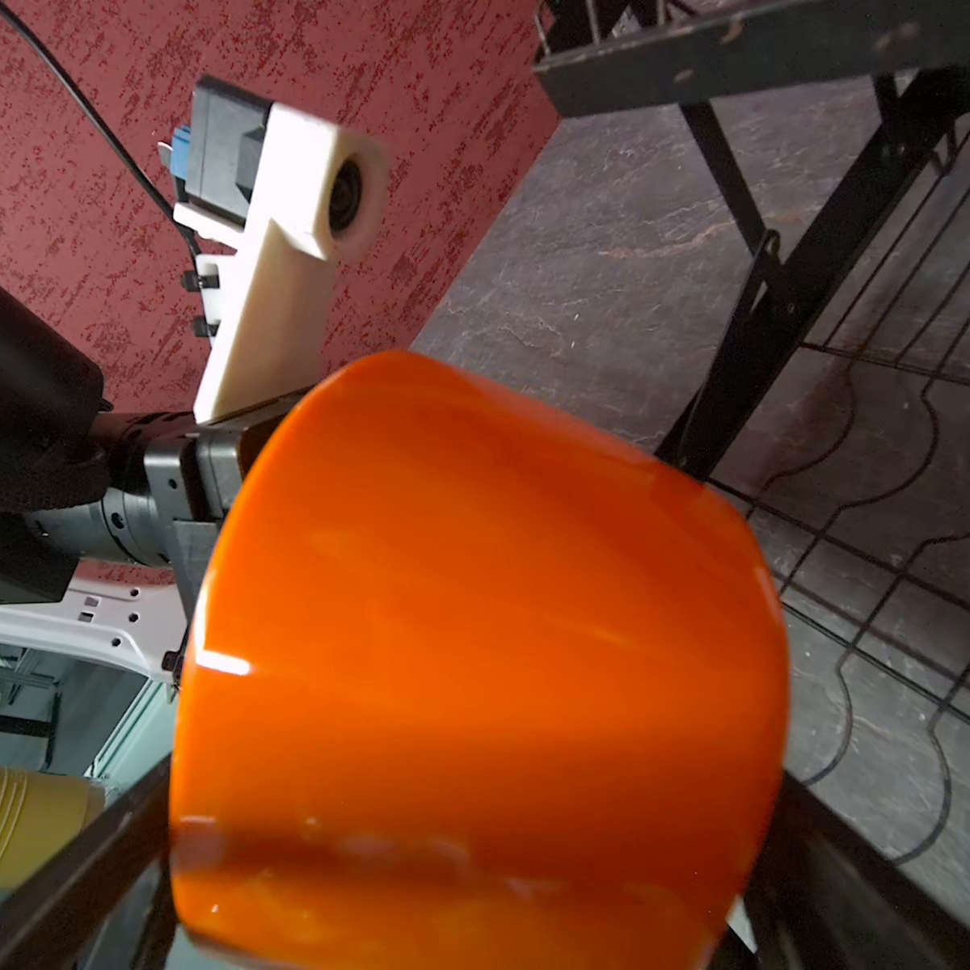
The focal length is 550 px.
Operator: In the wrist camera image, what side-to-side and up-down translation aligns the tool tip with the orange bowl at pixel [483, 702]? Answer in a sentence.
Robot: You'd go 3 mm to the right and 37 mm up.
